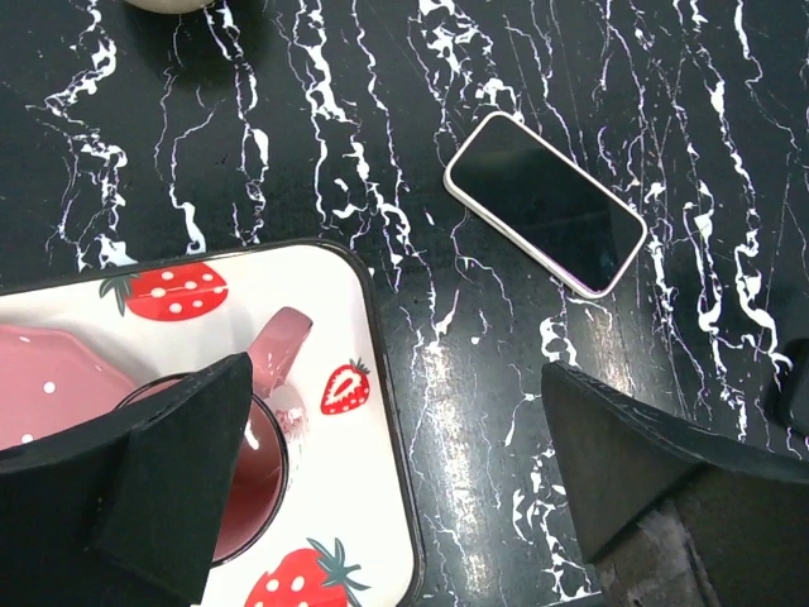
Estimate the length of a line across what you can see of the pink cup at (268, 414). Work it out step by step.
True size: about 11.2 cm
Edge pixels: (246, 549), (286, 307)
Size in the image = sqrt((286 - 246)^2 + (549 - 307)^2) = 245 px
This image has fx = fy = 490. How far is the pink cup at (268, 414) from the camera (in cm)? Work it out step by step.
Distance from the camera = focal length * true size / size in the image = 490 * 11.2 / 245 = 22.4 cm
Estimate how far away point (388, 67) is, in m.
0.37
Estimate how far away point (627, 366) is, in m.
0.37
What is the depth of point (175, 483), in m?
0.10
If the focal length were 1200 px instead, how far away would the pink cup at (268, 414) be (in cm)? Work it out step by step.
Distance from the camera = focal length * true size / size in the image = 1200 * 11.2 / 245 = 54.9 cm
